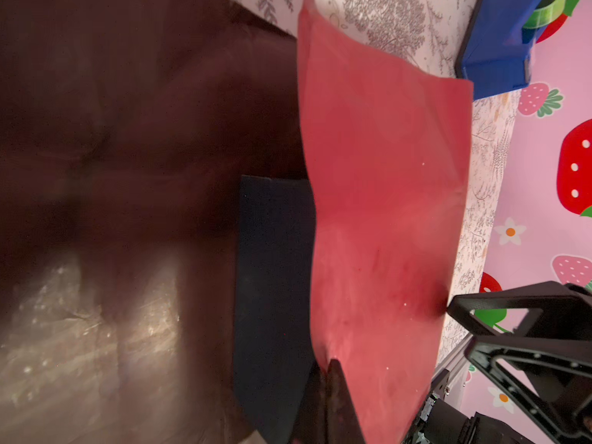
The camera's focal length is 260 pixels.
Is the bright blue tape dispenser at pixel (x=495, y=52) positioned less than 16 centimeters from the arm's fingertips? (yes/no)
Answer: no
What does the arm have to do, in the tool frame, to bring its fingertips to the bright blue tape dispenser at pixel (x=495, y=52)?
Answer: 18.4 centimeters to the right, 12.0 centimeters up, 25.8 centimeters forward
